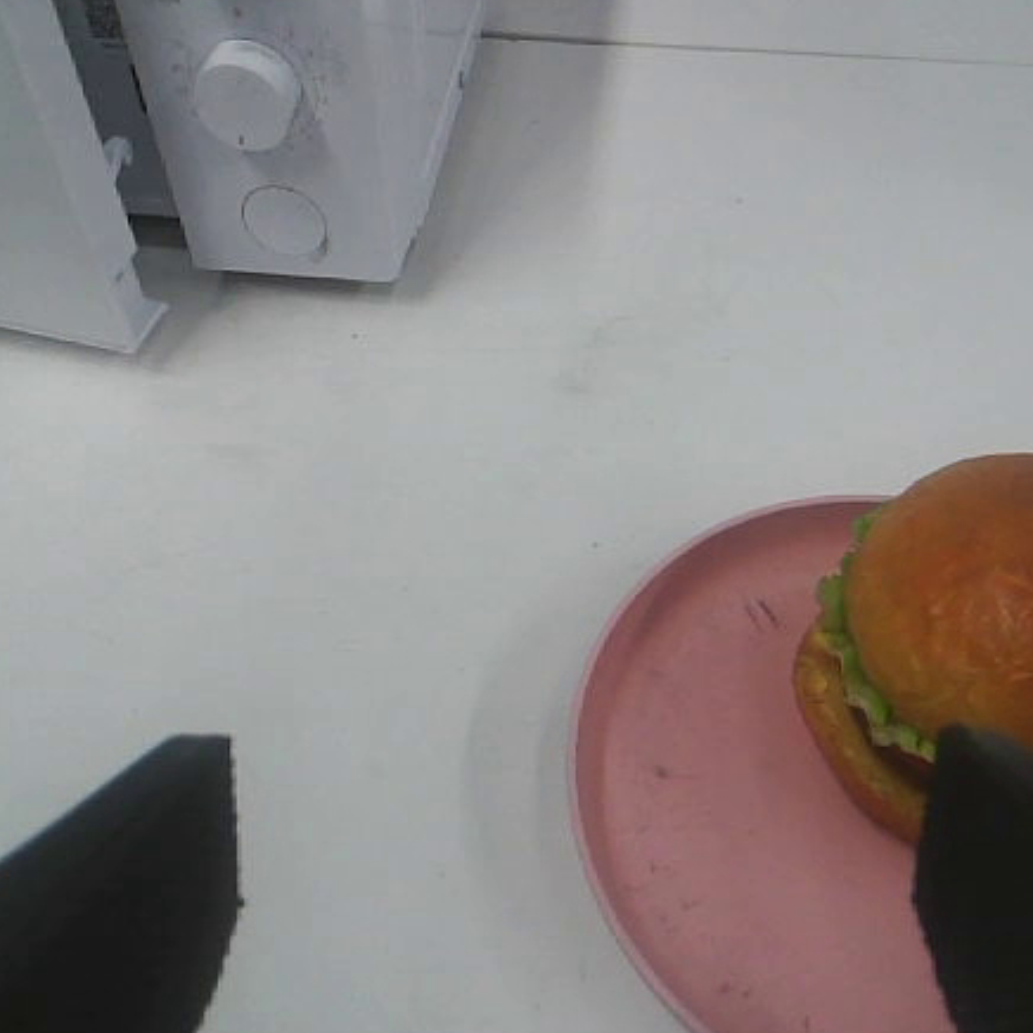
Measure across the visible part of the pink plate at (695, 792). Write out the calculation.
Actual size: about 9.1 cm
Edges: (587, 869), (865, 818)
Size in pixels = sqrt((865 - 587)^2 + (869 - 818)^2) = 283 px
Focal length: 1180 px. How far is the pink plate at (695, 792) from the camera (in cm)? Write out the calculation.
Depth = focal length * actual size / size in pixels = 1180 * 9.1 / 283 = 37.9 cm
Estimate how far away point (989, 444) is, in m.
0.49
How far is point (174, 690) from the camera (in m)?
0.41
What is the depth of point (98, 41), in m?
0.45
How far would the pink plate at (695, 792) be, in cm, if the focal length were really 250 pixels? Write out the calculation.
Depth = focal length * actual size / size in pixels = 250 * 9.1 / 283 = 8.0 cm
